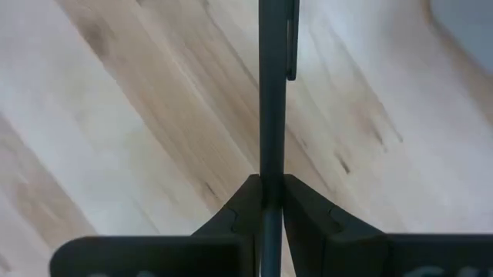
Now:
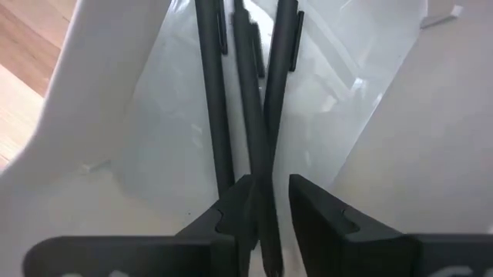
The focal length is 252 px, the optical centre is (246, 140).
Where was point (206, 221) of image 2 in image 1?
on the gripper
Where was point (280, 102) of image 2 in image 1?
moved
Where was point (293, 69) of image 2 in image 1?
moved
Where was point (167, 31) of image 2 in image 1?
out of view
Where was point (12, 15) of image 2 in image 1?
out of view
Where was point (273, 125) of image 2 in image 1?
moved
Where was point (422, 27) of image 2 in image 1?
out of view
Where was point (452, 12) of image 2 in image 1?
out of view
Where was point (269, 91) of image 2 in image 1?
moved
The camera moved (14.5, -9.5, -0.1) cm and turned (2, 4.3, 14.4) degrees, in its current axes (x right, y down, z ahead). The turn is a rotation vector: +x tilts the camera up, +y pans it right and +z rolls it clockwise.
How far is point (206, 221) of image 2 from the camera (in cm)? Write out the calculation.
In image 1: it moves with the camera, so can't triangulate
Depth ≈ 6.6 cm
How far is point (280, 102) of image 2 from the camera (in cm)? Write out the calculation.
In image 1: it moved, so can't triangulate
Depth ≈ 12.2 cm
